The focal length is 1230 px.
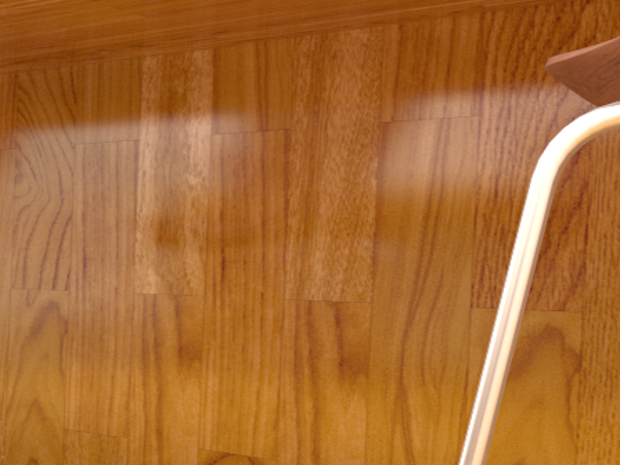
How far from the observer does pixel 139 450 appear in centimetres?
152

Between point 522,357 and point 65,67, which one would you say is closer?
point 522,357

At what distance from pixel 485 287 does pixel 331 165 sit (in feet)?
0.76

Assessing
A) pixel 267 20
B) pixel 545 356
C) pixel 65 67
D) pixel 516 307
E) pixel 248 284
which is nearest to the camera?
pixel 516 307

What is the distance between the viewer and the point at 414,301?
1318 mm

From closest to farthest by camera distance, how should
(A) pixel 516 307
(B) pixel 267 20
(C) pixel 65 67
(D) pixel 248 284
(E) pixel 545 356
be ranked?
(A) pixel 516 307 < (E) pixel 545 356 < (B) pixel 267 20 < (D) pixel 248 284 < (C) pixel 65 67

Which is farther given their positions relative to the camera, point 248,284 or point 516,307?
point 248,284

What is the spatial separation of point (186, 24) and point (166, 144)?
21 cm

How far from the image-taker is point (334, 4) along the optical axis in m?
1.27

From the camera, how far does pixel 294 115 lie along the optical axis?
1.42 metres

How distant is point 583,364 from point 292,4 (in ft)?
1.50

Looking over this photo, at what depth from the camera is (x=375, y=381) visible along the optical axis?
4.39ft

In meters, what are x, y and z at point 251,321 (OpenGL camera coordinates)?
(-0.07, -0.10, -1.44)

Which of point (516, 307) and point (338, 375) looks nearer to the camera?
point (516, 307)

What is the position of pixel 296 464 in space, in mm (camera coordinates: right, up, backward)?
(-14, -263, -1388)

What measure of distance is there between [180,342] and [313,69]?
1.20 feet

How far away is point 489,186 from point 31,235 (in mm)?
682

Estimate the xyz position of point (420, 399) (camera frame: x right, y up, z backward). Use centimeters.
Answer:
(11, -18, -131)

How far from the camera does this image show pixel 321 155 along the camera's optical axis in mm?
1397

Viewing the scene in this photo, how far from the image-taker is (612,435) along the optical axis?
46.8 inches

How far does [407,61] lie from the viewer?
52.9 inches

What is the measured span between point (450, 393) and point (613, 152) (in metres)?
0.29

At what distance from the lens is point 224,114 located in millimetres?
1482
